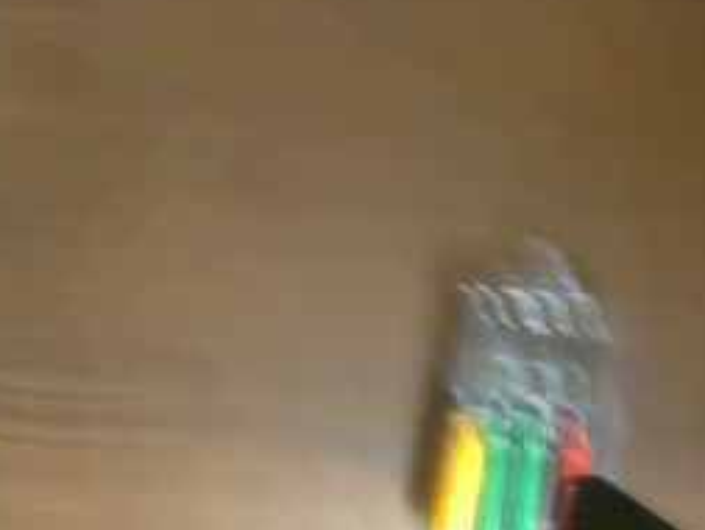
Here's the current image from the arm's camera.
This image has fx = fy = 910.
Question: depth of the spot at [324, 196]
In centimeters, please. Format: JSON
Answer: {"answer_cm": 38.8}

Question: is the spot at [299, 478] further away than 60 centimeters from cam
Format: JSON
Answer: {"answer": false}

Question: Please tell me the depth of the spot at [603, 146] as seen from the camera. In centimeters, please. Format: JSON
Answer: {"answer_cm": 41.2}

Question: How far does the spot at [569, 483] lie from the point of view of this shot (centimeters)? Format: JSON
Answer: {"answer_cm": 41.0}

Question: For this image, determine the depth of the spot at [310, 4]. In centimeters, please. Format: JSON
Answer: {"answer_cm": 38.1}

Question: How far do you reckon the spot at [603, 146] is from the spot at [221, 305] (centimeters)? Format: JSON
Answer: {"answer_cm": 18.1}

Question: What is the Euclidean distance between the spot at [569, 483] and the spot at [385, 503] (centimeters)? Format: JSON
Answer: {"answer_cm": 7.9}

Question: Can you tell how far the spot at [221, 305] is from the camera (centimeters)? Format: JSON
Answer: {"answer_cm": 38.2}

